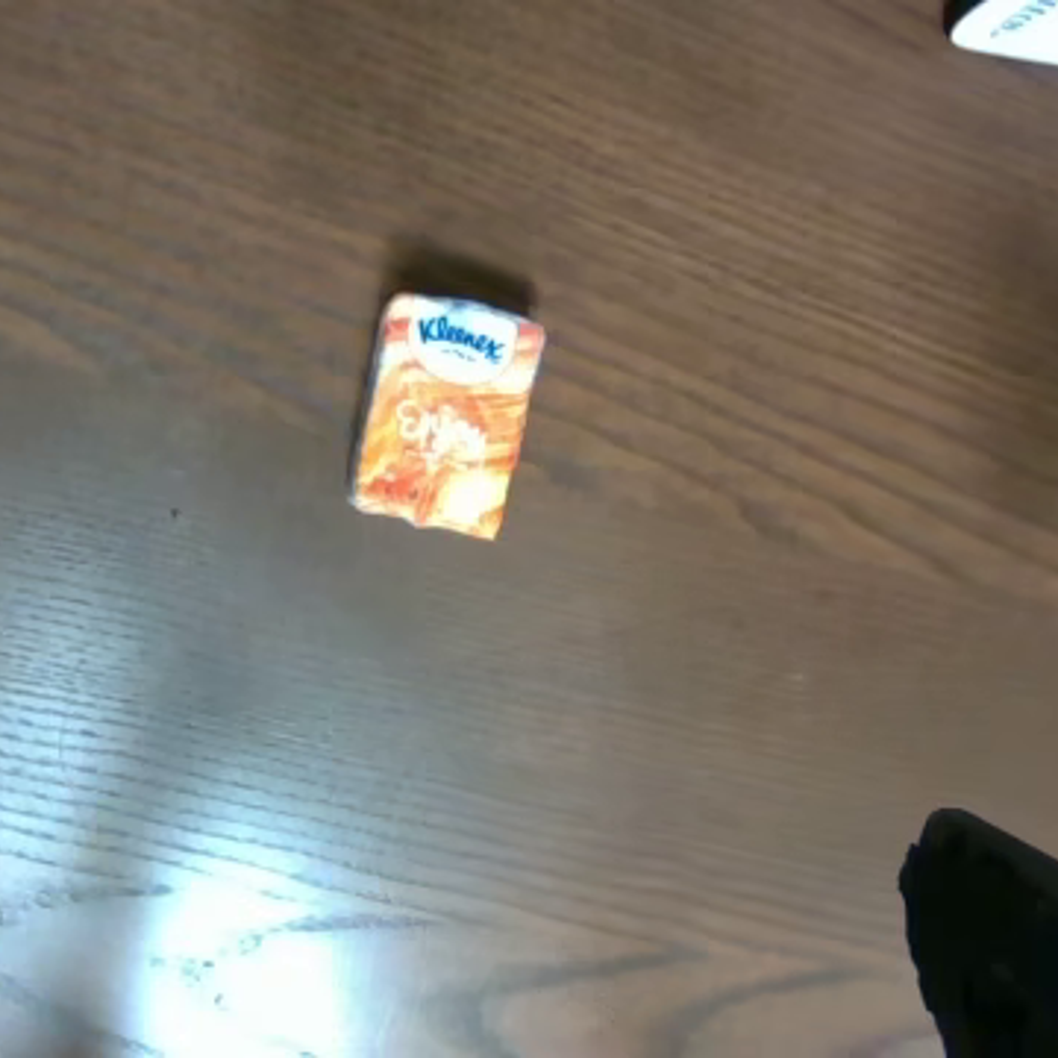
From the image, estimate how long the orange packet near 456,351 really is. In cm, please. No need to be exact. ~8 cm
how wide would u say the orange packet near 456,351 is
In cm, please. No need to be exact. ~5 cm
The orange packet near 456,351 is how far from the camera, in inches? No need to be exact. ~12 in
